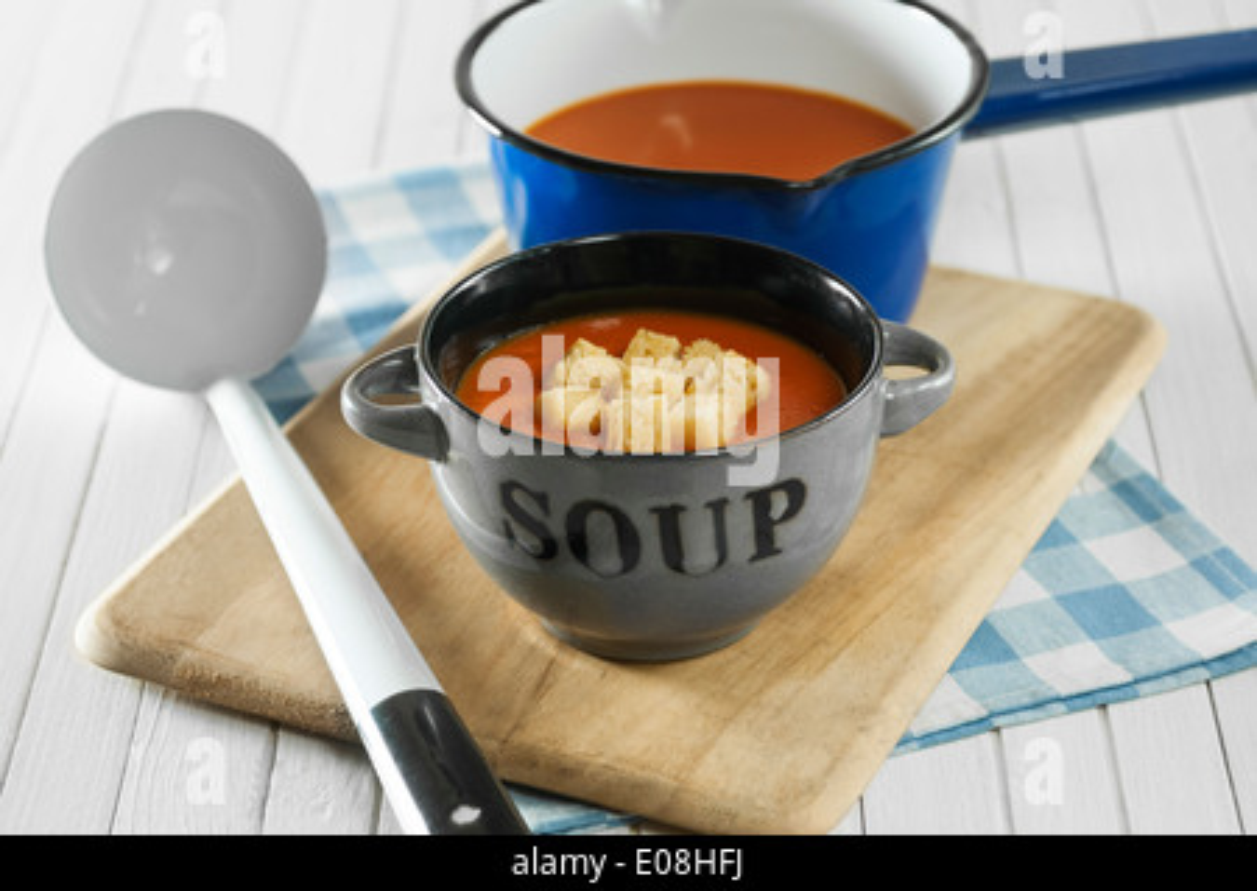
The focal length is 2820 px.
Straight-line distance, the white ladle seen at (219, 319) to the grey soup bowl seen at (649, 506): 24.1 centimeters.
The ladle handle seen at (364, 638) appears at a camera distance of 72.4 centimeters.
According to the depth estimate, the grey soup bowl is 68.7 centimeters from the camera.
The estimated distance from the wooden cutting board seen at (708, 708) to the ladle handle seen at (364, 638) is 9.0 centimeters.
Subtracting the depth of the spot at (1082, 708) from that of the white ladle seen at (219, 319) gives 13.9 centimeters.
